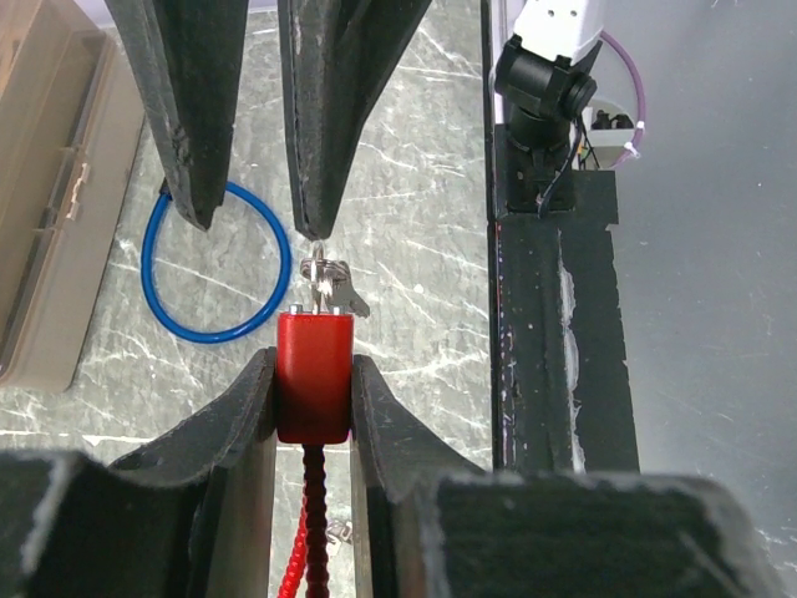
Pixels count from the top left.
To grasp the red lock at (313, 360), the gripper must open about 1.7cm.
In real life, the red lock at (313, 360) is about 3.0cm long.
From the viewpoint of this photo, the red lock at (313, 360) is 12.4cm away.
